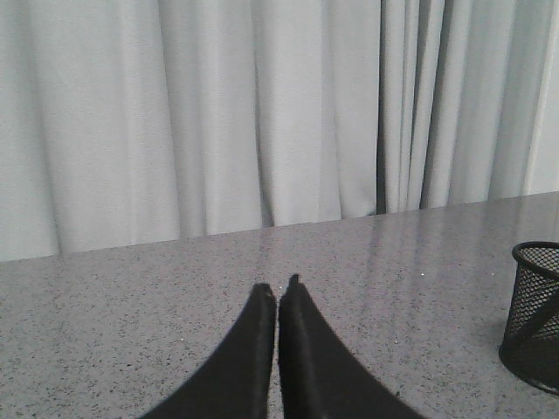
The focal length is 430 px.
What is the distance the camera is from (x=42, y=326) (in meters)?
0.410

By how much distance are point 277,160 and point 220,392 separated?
0.624m

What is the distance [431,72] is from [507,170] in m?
0.313

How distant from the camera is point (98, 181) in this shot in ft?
1.904

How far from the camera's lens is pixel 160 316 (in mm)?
433

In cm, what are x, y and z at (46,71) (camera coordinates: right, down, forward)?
(-28.8, -14.9, 53.7)

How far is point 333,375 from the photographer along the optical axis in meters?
0.072

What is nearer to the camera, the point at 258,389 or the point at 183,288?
the point at 258,389

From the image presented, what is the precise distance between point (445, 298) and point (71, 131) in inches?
19.79

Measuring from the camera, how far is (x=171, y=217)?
619mm

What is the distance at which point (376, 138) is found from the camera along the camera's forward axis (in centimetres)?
76.1

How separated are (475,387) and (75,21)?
575 mm

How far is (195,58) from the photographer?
1.975 feet

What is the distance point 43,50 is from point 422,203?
67.6 centimetres

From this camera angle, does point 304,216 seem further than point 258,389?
Yes

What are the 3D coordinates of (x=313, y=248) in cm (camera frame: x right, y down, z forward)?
(4.8, 8.2, 62.5)

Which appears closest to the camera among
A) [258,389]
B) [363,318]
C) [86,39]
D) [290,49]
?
[258,389]

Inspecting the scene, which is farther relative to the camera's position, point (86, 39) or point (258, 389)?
point (86, 39)

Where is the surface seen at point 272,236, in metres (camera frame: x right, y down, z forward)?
(-0.011, 0.068, 0.667)

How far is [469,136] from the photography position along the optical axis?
0.842 meters

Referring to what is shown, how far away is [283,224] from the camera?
0.718m

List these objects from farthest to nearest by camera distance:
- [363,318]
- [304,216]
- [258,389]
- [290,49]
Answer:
[304,216]
[290,49]
[363,318]
[258,389]

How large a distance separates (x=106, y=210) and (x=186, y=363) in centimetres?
30.3
